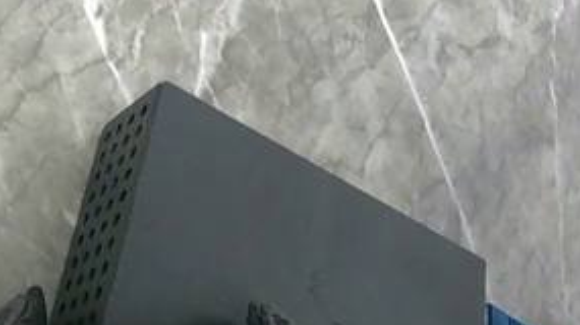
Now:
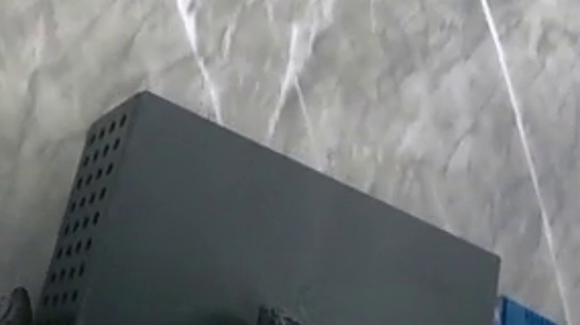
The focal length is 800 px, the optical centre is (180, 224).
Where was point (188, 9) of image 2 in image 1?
[95, 14]
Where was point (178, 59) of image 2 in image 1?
[88, 61]
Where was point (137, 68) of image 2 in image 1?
[48, 68]
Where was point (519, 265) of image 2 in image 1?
hidden
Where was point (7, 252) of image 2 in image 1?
out of view
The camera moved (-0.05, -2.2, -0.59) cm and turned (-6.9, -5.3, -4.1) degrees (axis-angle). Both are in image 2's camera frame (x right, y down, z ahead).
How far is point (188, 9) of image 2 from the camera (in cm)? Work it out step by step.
In image 1: (95, 14)
Lens distortion: small
With the camera's turn undone = (95, 14) rotated by (6.9, 5.3, 4.1) degrees = (187, -95)
Shift in y = -95 - 9 = -104 px
Pixels from centre = -95 - 224 = -319 px
Depth = (focal length * move down - pixels from centre * move ahead) / shift = (800 * (-2.2) - (-319) * (-0.59)) / (-104) = (-1760 - 188.21) / (-104) = -1948.21 / (-104) = 18.7 cm
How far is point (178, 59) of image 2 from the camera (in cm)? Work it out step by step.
In image 1: (88, 61)
Lens distortion: small
With the camera's turn undone = (88, 61) rotated by (6.9, 5.3, 4.1) degrees = (176, -45)
Shift in y = -45 - 59 = -104 px
Pixels from centre = -45 - 224 = -269 px
Depth = (focal length * move down - pixels from centre * move ahead) / shift = (800 * (-2.2) - (-269) * (-0.59)) / (-104) = (-1760 - 158.71) / (-104) = -1918.71 / (-104) = 18.4 cm
